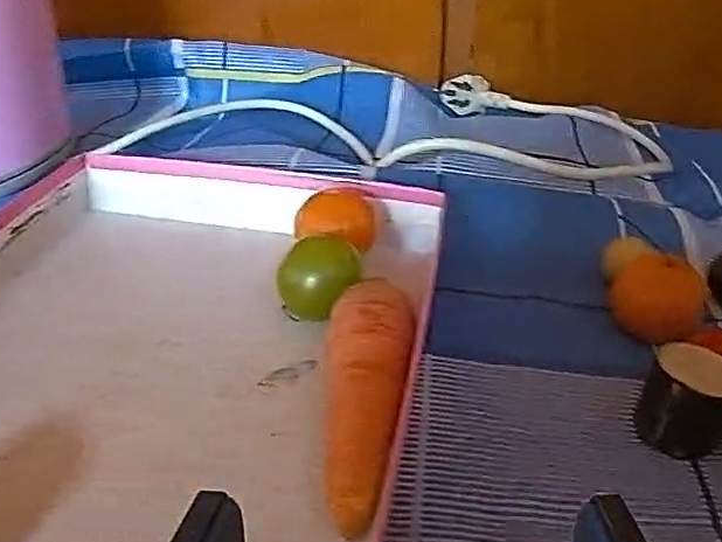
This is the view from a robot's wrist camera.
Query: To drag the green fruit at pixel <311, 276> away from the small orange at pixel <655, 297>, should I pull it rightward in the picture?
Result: No
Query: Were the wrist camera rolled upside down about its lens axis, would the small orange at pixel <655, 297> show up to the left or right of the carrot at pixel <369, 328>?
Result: Left
